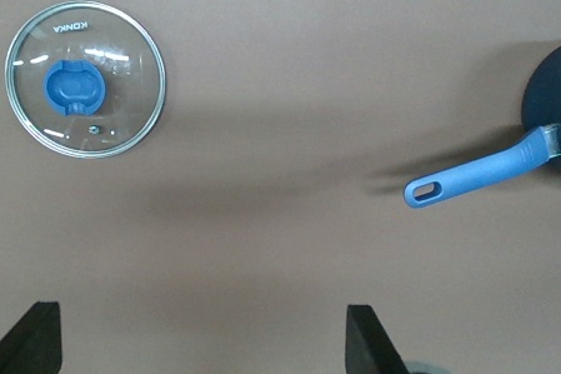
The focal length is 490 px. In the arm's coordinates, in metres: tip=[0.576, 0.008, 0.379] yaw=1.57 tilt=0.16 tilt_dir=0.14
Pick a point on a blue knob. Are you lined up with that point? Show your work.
Blue knob: pixel (73, 81)
Where the gripper would land: (219, 103)
Offset right in the picture ≈ -0.143 m
Offset up in the picture ≈ 0.034 m
Picture right, in the arm's axes = (cos(yaw), sin(yaw)) = (cos(1.57), sin(1.57)) = (0.001, 1.000)
Picture up, in the arm's axes = (-sin(yaw), cos(yaw)) = (-1.000, 0.001)
Move = offset right · picture right + offset up · picture up = -0.143 · (0.001, 1.000) + 0.034 · (-1.000, 0.001) = (-0.034, -0.143) m
Target = tip + move = (0.576, 0.008) + (-0.034, -0.143) = (0.542, -0.135) m
Distance to move = √((-0.034)² + (-0.143)²) = 0.147 m
Lined up (within 0.02 m)? 0.147 ≥ 0.02, so no
